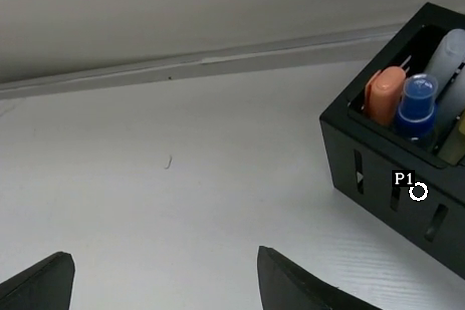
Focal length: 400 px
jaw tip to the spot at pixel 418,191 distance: 18cm
